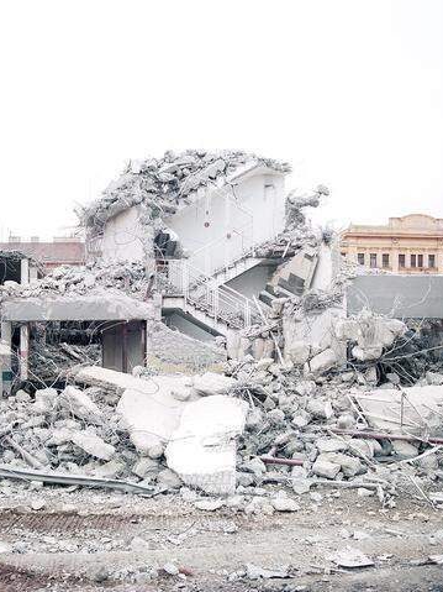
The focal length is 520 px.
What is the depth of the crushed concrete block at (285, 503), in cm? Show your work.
Endpoints: (271, 504), (298, 504)
Physical size ≈ 36.5 cm
Apparent size = 298 - 271 = 27 px
Depth = focal length * physical size / apparent size = 520 * 36.5 / 27 = 703.0 cm
